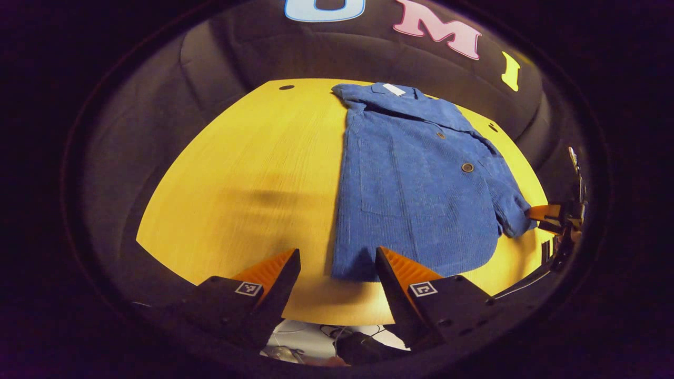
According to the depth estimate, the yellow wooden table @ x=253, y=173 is 22.6cm from the camera.
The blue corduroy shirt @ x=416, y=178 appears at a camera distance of 22.4cm.
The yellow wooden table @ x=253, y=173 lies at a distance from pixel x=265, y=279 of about 18.6cm.
